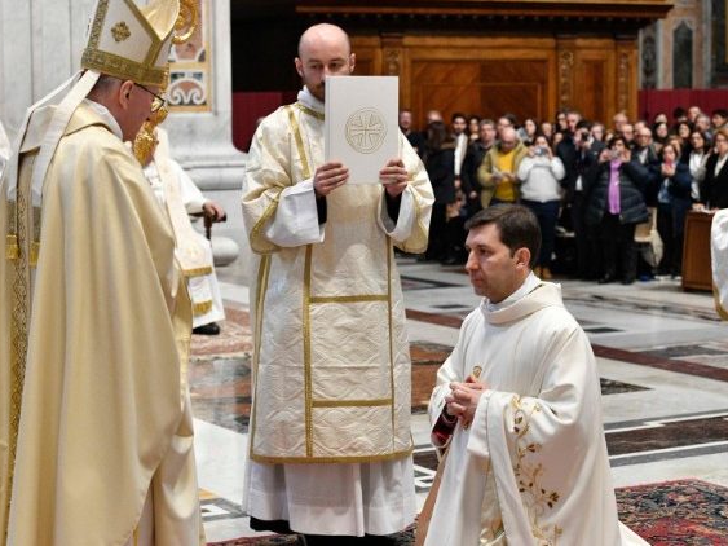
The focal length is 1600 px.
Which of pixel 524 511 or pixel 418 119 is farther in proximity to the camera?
pixel 418 119

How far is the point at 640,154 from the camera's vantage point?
15068mm

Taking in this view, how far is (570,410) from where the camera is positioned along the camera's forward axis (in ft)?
13.5

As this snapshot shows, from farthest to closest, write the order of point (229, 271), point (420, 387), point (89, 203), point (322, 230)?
point (229, 271) → point (420, 387) → point (322, 230) → point (89, 203)

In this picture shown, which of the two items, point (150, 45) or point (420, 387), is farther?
point (420, 387)

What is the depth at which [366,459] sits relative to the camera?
211 inches

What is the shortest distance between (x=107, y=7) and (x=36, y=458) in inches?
44.2

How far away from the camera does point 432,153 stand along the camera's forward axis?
16.8 meters

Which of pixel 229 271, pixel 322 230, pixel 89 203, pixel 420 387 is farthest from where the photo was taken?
pixel 229 271

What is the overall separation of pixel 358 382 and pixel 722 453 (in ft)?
7.82

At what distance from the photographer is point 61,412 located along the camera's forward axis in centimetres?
382

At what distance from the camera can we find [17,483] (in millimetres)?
3807

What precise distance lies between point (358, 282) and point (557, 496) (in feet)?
4.80

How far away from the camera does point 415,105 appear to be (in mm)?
21708

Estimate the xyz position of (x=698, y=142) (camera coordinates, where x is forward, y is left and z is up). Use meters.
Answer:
(15.29, -3.21, 1.25)

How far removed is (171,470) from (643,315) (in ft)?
28.7

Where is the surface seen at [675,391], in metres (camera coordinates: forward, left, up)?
(8.81, -1.72, -0.65)

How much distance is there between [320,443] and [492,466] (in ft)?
4.09

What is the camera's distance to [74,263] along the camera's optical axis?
3.81 m

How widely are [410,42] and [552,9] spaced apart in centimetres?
210

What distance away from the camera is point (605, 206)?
14.5 m

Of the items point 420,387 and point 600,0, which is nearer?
point 420,387

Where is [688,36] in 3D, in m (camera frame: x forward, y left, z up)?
(27.33, -5.56, 4.04)
